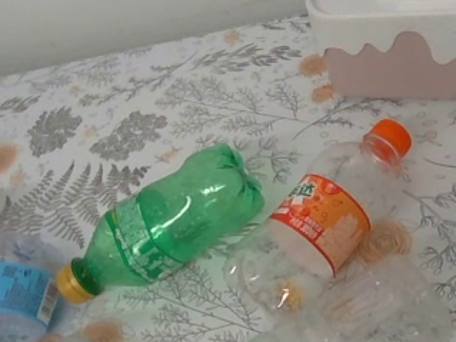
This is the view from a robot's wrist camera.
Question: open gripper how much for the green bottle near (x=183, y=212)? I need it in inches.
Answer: Approx. 2.3 in.

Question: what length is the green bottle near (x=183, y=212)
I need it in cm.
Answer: Approx. 15.9 cm.

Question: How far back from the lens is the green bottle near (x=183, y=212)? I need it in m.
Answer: Approx. 0.382 m.

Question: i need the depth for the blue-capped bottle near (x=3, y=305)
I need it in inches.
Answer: Approx. 15.1 in.

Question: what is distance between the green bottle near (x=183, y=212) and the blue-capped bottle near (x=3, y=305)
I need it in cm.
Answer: Approx. 13.9 cm.

